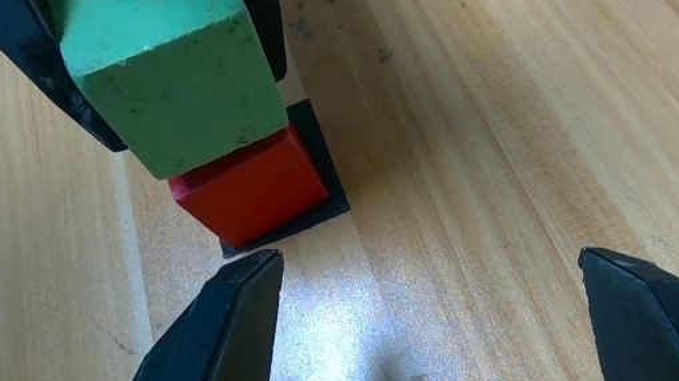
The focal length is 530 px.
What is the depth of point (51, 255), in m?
0.205
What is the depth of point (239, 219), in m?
0.176
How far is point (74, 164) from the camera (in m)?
0.222
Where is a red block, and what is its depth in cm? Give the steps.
Pixel: (251, 185)
Edges: (194, 217), (312, 163)
Size in the image = sqrt((312 - 194)**2 + (217 - 163)**2) = 130 px
True size ~ 4.1 cm
Depth = focal length * true size / size in the image = 530 * 4.1 / 130 = 16.7 cm
